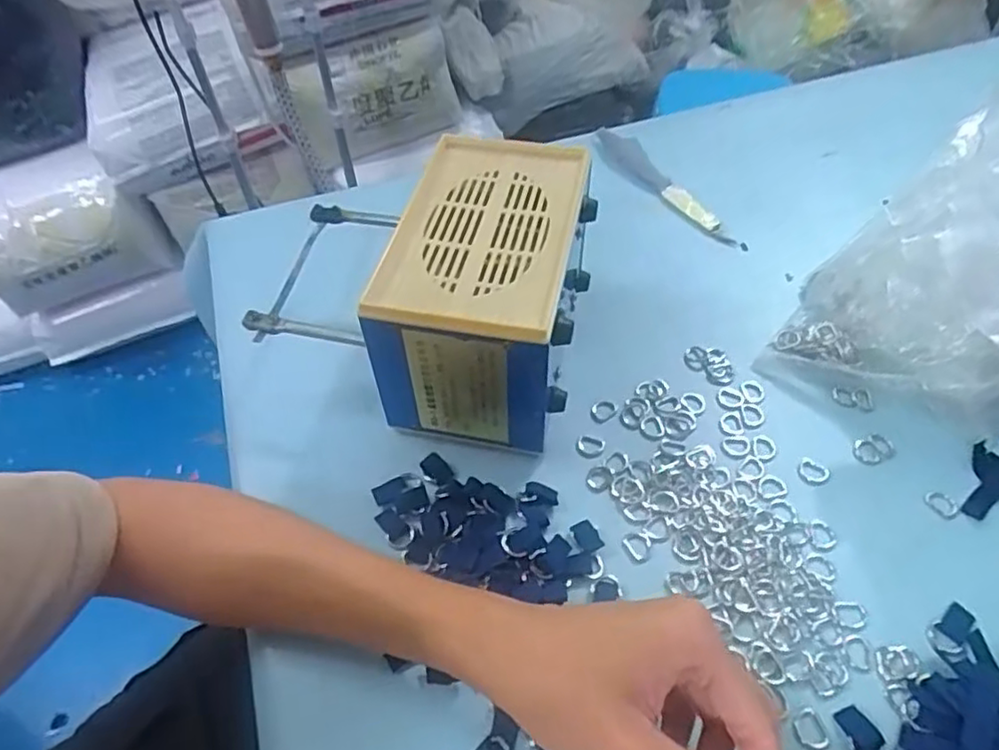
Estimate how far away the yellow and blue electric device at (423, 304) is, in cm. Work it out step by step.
Opposite edges: (242, 320), (573, 322)
Real size ≈ 22.9 cm
Apparent size = √((573 − 242)² + (322 − 320)²) = 331 px
Focal length ≈ 640 px
Depth = focal length × real size / apparent size = 640 × 22.9 / 331 = 44.3 cm
